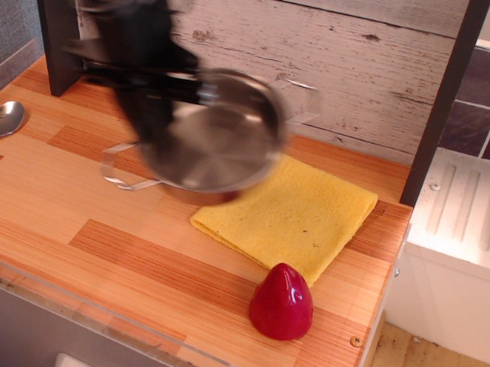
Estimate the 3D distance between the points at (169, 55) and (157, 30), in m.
0.023
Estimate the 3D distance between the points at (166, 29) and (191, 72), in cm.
4.3
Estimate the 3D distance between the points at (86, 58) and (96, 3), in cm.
7.6
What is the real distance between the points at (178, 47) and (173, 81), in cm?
2.1
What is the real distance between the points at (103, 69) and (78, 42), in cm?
2.5
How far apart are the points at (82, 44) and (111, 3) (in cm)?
7.3
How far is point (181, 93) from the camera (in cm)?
37.7
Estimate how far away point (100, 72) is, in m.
0.408
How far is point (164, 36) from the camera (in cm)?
38.0
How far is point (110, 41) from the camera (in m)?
0.365
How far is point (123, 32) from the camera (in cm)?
35.3
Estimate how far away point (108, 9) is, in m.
0.337
